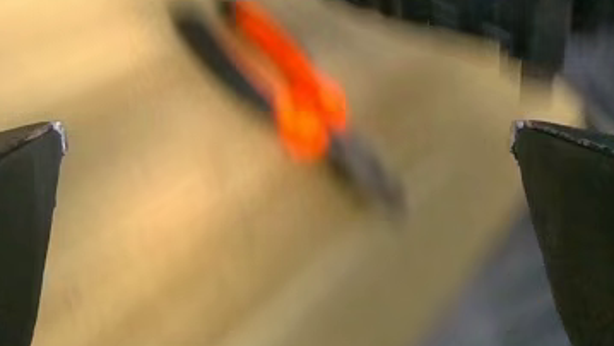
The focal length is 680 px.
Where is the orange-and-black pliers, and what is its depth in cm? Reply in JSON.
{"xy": [301, 100], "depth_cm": 36.1}
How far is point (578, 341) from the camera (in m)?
0.09
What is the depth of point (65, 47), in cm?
32.5
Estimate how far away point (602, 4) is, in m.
0.19
